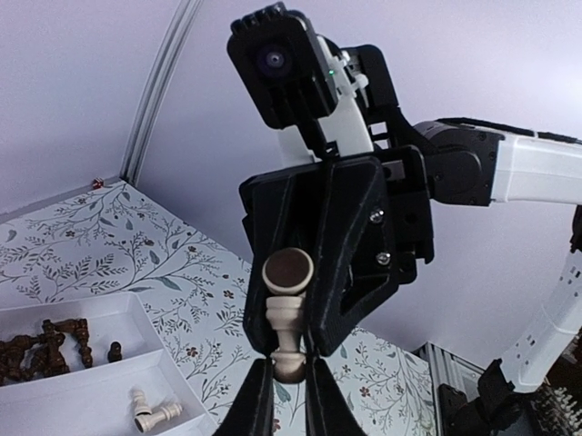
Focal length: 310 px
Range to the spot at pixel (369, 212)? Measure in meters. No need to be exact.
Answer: 0.12 meters
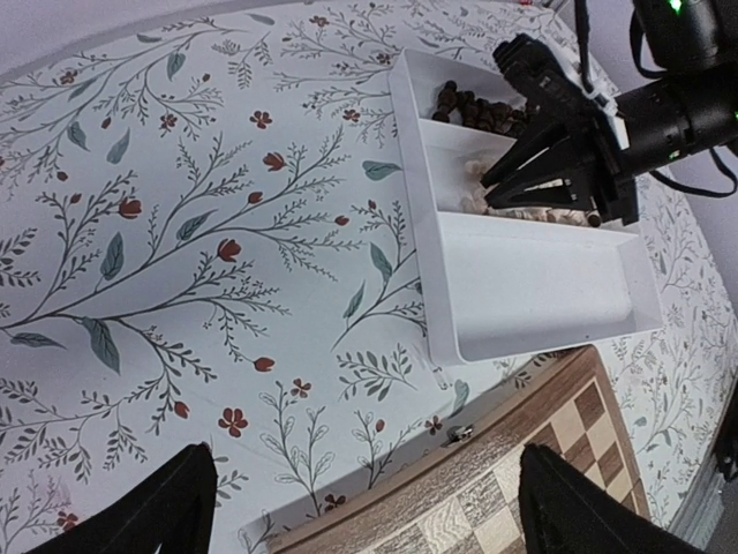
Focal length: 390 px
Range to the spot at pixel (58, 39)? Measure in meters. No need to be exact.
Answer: 0.24 meters
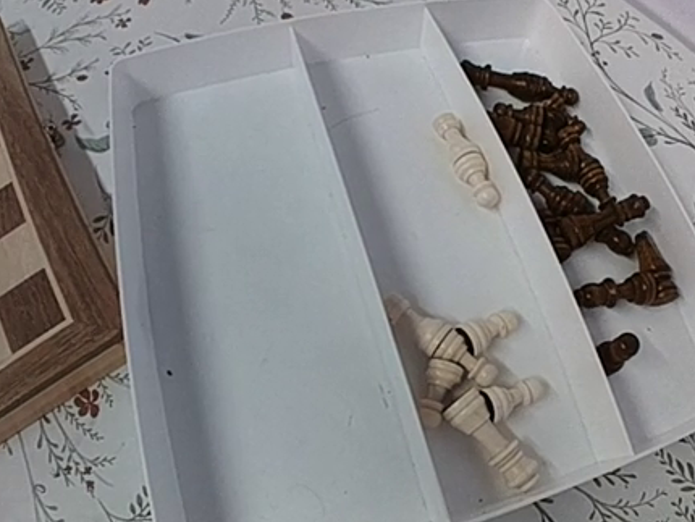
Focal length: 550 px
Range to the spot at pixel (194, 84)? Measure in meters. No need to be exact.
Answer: 0.30 meters
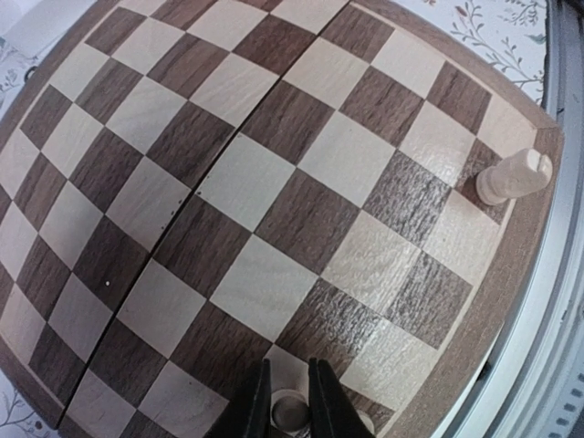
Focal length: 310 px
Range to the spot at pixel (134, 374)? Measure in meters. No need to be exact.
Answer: 0.11 meters
